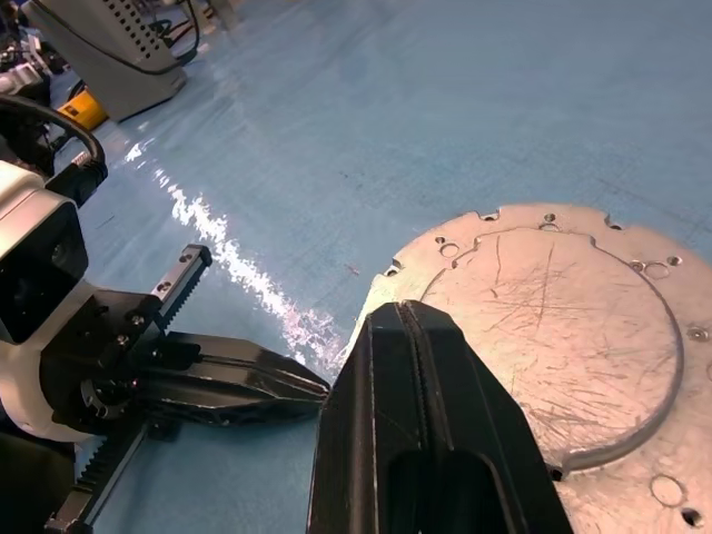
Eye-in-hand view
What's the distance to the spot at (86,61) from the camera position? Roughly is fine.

523mm.

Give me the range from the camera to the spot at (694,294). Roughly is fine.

103mm.

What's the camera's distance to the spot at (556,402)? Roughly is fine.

94mm.

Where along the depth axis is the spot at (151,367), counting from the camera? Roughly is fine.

172mm.

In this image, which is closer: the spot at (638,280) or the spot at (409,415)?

The spot at (409,415).

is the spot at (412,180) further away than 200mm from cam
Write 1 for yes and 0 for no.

1

